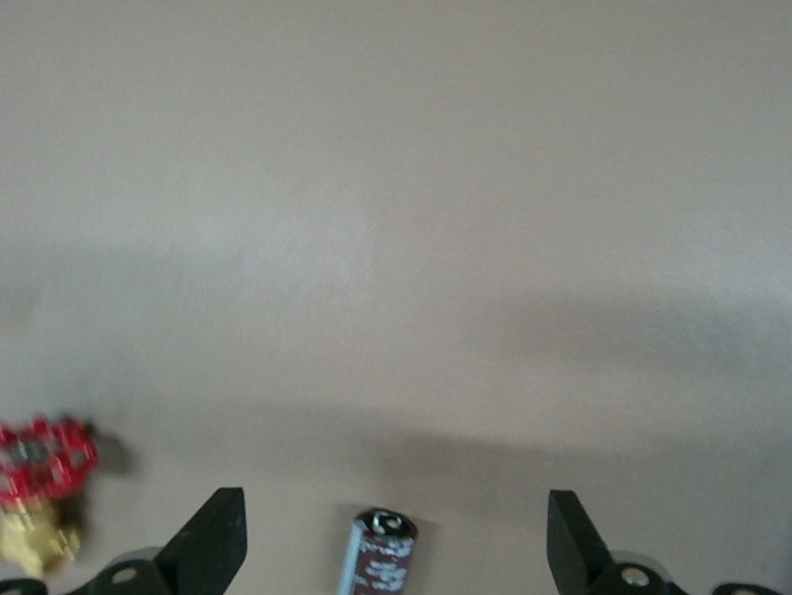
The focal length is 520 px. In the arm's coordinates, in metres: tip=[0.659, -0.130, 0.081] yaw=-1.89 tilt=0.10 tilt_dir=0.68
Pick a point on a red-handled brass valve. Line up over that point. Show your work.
Red-handled brass valve: pixel (40, 484)
Spot straight below the gripper: (422, 445)
Offset right in the picture: about -0.170 m
Offset up in the picture: about -0.010 m
Picture right, in the arm's axes = (cos(yaw), sin(yaw)) = (cos(-1.89), sin(-1.89)) = (-0.314, -0.949)
Picture up, in the arm's axes = (-sin(yaw), cos(yaw)) = (0.949, -0.314)
Move = offset right * picture right + offset up * picture up = -0.170 * (-0.314, -0.949) + (-0.010) * (0.949, -0.314) = (0.044, 0.164) m
New position = tip + move = (0.659, -0.130) + (0.044, 0.164) = (0.703, 0.034) m
Distance to move = sqrt(0.044^2 + 0.164^2) = 0.170 m
Lined up before the move (within 0.02 m)? 0.170 >= 0.02, so no
